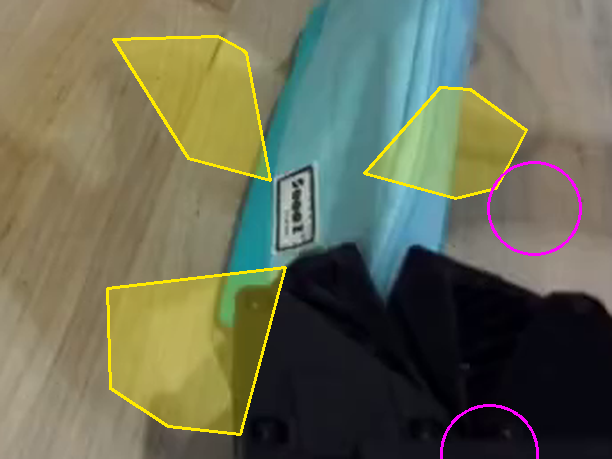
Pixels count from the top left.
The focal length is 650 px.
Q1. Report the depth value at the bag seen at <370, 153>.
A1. Approximately 218 millimetres.

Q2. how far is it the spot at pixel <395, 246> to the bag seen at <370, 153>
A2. Roughly 33 millimetres in a straight line.

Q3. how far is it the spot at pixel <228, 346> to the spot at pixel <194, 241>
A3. ~48 millimetres

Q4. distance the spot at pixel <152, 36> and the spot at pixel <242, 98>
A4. Roughly 59 millimetres.

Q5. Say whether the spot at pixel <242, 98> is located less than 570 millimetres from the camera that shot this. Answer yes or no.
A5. Yes.

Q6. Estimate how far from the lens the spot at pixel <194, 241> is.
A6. Approximately 269 millimetres.

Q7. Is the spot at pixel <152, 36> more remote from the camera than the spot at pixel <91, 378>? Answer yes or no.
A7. Yes.

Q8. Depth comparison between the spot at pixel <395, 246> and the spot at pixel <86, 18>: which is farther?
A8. The spot at pixel <86, 18> is more distant.

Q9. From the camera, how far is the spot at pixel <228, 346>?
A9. Around 248 millimetres.

